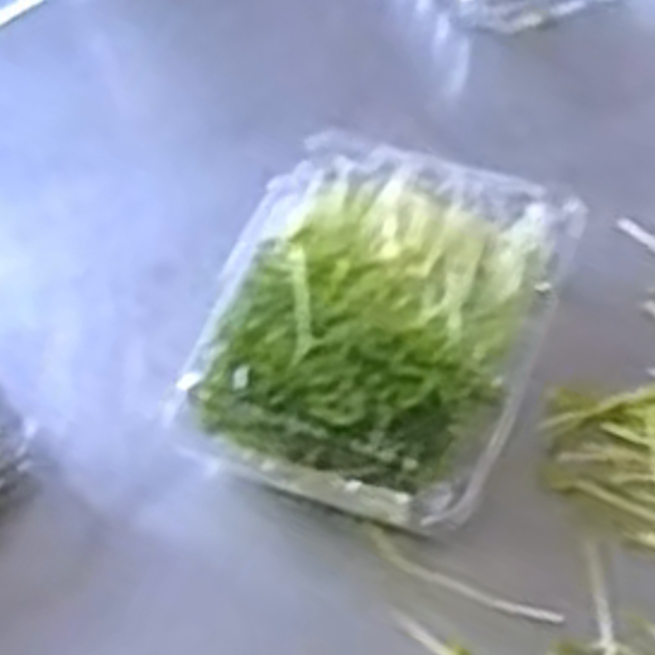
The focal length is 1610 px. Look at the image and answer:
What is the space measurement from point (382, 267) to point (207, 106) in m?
0.181

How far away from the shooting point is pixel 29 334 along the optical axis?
28.72 inches

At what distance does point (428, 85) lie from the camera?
0.801 m

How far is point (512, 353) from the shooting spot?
644 mm

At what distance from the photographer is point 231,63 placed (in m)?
0.815

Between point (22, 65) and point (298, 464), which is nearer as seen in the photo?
point (298, 464)

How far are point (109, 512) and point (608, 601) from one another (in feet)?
0.672

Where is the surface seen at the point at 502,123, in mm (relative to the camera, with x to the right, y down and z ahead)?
(85, -100, 793)

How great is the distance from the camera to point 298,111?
794 millimetres

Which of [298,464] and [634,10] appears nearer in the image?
[298,464]

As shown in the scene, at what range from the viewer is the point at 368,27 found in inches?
32.36

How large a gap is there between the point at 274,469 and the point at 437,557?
2.90 inches

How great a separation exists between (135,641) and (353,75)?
31.4cm

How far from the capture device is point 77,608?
648 mm

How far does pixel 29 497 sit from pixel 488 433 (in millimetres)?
195

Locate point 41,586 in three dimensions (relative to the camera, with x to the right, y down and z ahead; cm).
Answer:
(-11.7, 10.6, 65.4)

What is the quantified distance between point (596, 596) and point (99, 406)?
0.226 m

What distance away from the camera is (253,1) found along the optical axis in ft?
2.746

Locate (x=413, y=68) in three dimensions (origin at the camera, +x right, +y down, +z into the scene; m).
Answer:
(0.043, -0.129, 0.808)

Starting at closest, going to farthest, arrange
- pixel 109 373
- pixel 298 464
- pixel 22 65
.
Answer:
pixel 298 464, pixel 109 373, pixel 22 65

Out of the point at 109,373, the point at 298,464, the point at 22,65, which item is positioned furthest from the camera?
the point at 22,65

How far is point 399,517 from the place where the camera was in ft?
2.072
